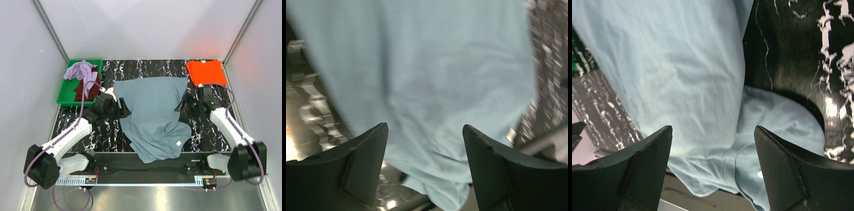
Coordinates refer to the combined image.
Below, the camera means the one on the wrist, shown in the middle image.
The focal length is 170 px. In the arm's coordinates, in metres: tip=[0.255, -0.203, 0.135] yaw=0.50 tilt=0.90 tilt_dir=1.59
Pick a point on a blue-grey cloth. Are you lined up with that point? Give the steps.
Blue-grey cloth: at (427, 66)
Where the gripper would land, going straight down: (383, 111)
Error right in the picture ≈ 0.073 m
Error up in the picture ≈ 0.073 m
Picture right, in the arm's axes = (cos(yaw), sin(yaw)) = (cos(0.50), sin(0.50)) = (0.878, 0.479)
Picture up, in the arm's axes = (-sin(yaw), cos(yaw)) = (-0.479, 0.878)
Move = error right * picture right + error up * picture up = 0.073 * (0.878, 0.479) + 0.073 * (-0.479, 0.878) = (0.029, 0.099) m
New position = tip + move = (0.255, -0.203) + (0.029, 0.099) = (0.284, -0.104) m
Distance to move = sqrt(0.029^2 + 0.099^2) = 0.103 m
Lined up (within 0.02 m)? 0.103 >= 0.02, so no
